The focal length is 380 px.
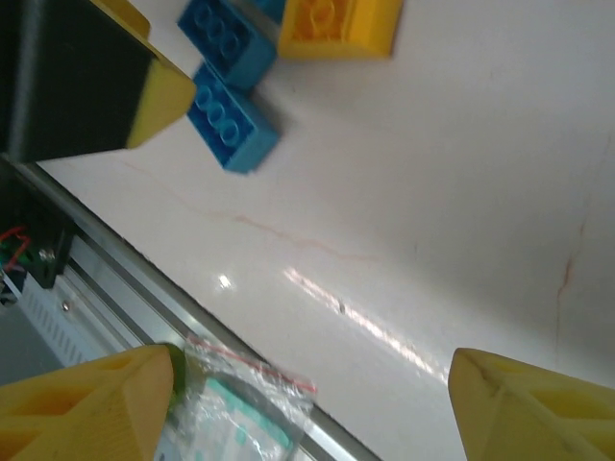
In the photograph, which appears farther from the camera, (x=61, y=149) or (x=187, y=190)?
(x=187, y=190)

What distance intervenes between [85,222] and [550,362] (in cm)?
34.7

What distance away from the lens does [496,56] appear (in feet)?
0.528

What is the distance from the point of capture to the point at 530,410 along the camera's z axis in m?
0.063

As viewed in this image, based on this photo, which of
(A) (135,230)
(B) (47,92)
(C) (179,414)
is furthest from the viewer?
(A) (135,230)

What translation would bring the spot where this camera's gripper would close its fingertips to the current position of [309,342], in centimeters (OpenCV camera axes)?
(0.1, 2.7, 11.2)

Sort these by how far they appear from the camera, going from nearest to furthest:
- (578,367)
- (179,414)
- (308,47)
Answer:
(578,367), (308,47), (179,414)

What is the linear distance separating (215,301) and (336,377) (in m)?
0.093

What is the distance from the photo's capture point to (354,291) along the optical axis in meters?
0.193

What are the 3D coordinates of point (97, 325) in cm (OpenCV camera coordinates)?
(-17.5, 7.9, 31.5)

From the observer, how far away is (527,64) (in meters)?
0.155

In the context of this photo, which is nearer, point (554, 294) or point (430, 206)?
point (554, 294)

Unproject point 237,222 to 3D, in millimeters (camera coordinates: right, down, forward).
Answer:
(-42, -5, 235)

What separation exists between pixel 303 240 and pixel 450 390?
0.126 metres

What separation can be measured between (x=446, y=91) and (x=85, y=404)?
6.89 inches

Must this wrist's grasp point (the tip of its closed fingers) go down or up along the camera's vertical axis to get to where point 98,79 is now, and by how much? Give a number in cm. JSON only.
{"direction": "up", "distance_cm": 8.1}

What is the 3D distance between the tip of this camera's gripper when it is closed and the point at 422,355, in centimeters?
9.9

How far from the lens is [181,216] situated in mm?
262

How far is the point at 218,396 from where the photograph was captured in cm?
23.0

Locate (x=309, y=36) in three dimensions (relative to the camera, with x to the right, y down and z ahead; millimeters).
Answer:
(2, -97, 189)

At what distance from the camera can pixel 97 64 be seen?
0.378ft

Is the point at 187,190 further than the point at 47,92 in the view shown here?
Yes

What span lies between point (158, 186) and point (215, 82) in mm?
97

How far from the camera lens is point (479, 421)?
3.13 inches

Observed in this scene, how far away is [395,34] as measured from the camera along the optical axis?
18.4cm

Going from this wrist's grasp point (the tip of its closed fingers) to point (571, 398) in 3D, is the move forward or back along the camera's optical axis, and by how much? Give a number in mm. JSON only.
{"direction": "back", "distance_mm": 23}

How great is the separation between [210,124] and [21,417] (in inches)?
7.32
